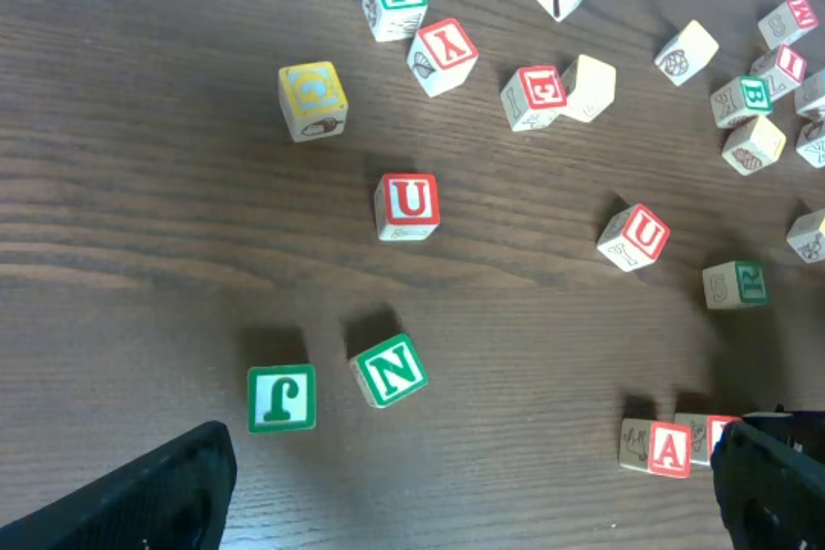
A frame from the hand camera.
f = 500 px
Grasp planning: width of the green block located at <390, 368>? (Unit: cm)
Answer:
~3.1 centimeters
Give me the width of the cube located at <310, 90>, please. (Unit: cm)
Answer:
~3.5 centimeters
